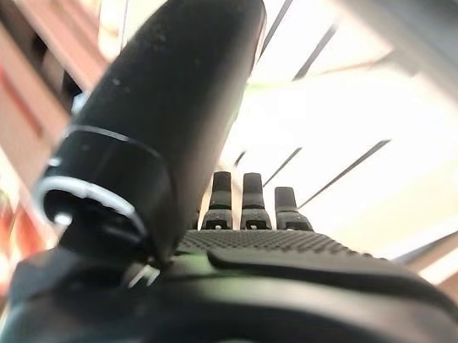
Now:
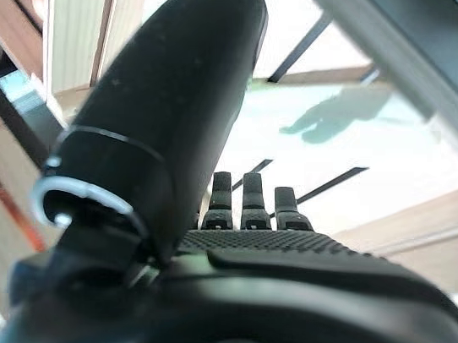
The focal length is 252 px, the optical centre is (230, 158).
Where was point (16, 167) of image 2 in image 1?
hidden
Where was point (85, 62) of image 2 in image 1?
hidden
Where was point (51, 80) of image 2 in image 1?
hidden
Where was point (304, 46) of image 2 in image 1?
[319, 39]
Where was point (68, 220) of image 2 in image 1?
on the gripper
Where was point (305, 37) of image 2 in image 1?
[319, 32]
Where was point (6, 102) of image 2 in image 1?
hidden
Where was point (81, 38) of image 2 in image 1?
hidden
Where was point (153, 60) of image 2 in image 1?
on the gripper
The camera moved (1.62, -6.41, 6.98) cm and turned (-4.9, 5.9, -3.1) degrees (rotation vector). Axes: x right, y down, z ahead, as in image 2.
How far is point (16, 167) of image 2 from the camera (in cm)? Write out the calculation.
Same point in image 1: hidden, so can't triangulate
Depth: about 36.5 cm
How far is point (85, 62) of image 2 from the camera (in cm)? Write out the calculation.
Same point in image 1: hidden, so can't triangulate
Depth: about 37.4 cm
